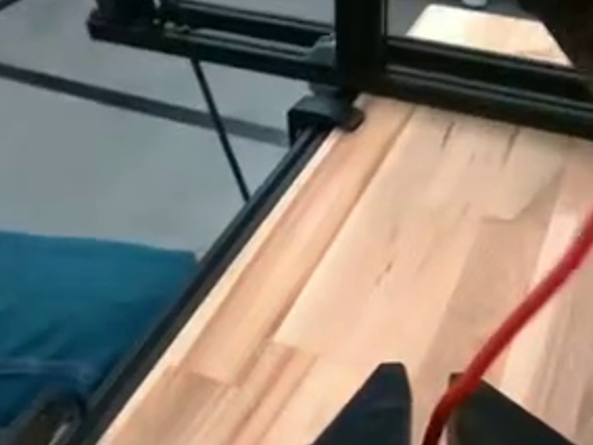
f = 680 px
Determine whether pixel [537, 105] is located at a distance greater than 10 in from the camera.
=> Yes.
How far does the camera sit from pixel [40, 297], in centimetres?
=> 55.3 cm.
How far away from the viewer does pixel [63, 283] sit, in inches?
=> 21.9 in.
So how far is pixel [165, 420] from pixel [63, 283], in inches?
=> 9.3 in.
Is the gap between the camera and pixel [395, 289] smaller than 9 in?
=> No.
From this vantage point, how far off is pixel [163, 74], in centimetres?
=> 217.2 cm.
